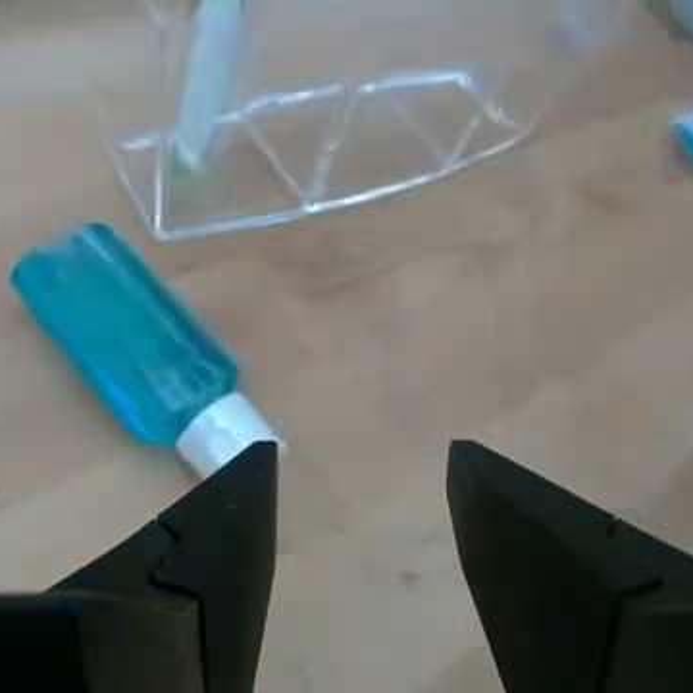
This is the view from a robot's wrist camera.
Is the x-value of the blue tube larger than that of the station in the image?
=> no
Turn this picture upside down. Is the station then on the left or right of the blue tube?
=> left
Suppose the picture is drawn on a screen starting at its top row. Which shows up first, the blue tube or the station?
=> the station
